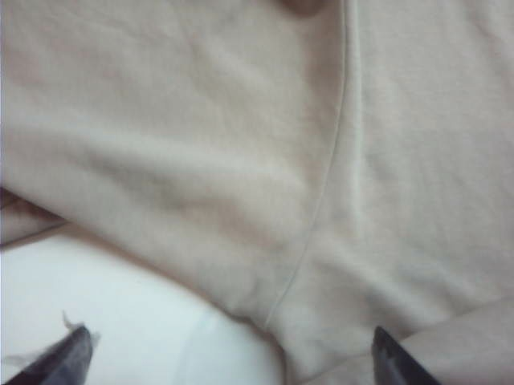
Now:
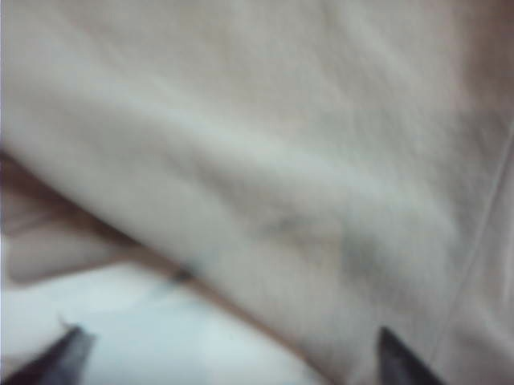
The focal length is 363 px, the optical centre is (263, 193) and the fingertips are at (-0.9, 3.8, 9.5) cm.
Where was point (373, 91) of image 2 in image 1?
[236, 97]
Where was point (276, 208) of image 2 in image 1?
[155, 183]
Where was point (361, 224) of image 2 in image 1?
[223, 189]
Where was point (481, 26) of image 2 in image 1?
[318, 39]
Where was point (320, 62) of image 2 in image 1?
[192, 82]
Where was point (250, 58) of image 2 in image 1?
[138, 87]
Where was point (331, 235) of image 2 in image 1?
[200, 199]
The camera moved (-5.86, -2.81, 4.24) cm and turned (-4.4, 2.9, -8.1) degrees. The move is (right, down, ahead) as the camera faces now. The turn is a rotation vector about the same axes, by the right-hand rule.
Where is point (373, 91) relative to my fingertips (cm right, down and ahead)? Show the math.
Match in image 1: (236, 97)
Lens distortion: small
Corrected for the turn = (236, 97) rotated by (4.4, -2.9, 8.1) degrees = (233, 62)
Parallax in x = 233 - 373 = -140 px
Pixels from centre = 233 - 263 = -30 px
Depth = (focal length * move right - pixels from centre * move ahead) / parallax = (363 * (-5.86) - (-30) * 4.24) / (-140) = (-2127.18 - (-127.2)) / (-140) = -1999.98 / (-140) = 14.3 cm
Right of the camera = (x - centre x) * depth / focal length = (373 - 263) * 14.3 / 363 = 4.3 cm
Down from the camera = (y - centre y) * depth / focal length = (91 - 193) * 14.3 / 363 = -4.0 cm
From the fingertips = (right, down, depth) - fingertips = (4.3, -4.0, 14.3) - (-0.9, 3.8, 9.5) = (5.2, -7.8, 4.8) cm
Between the fingers? no
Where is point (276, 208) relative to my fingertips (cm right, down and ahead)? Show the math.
Match in image 1: (155, 183)
Lens distortion: small
Corrected for the turn = (155, 183) rotated by (4.4, -2.9, 8.1) degrees = (138, 138)
Parallax in x = 138 - 276 = -138 px
Pixels from centre = 138 - 263 = -125 px
Depth = (focal length * move right - pixels from centre * move ahead) / parallax = (363 * (-5.86) - (-125) * 4.24) / (-138) = (-2127.18 - (-530)) / (-138) = -1597.18 / (-138) = 11.6 cm
Right of the camera = (x - centre x) * depth / focal length = (276 - 263) * 11.6 / 363 = 0.4 cm
Down from the camera = (y - centre y) * depth / focal length = (208 - 193) * 11.6 / 363 = 0.5 cm
From the fingertips = (right, down, depth) - fingertips = (0.4, 0.5, 11.6) - (-0.9, 3.8, 9.5) = (1.3, -3.3, 2.1) cm
Between the fingers? no
